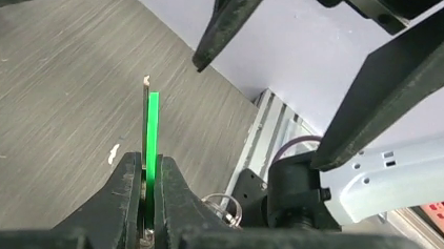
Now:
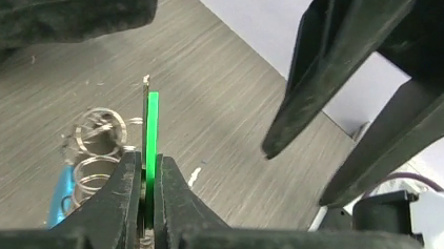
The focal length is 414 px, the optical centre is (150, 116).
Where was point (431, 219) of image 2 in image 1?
[338, 175]
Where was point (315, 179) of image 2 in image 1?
[226, 145]
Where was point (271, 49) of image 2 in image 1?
[178, 20]
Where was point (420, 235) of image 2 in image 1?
[328, 190]
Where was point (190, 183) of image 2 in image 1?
[110, 160]
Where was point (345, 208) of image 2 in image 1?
[254, 171]
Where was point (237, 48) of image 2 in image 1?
[145, 19]
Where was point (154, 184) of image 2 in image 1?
on the gripper
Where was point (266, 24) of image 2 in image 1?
out of view
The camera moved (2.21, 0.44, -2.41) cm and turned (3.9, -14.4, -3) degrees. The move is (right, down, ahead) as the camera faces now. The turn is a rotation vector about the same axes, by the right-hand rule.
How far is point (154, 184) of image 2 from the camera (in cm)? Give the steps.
Same point in image 1: it moves with the camera, so can't triangulate
Depth by eye ≈ 11.4 cm
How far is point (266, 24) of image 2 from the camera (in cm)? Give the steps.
Same point in image 1: out of view, so can't triangulate
Depth by eye ≈ 72.3 cm
